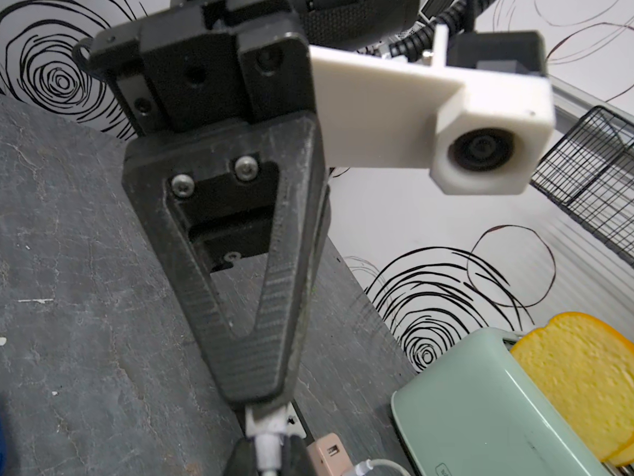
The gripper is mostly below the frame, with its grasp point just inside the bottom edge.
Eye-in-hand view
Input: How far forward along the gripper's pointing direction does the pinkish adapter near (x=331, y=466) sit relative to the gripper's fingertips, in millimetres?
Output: 108 mm
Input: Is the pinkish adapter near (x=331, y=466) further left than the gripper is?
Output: nope
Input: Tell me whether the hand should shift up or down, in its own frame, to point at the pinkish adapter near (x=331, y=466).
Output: down
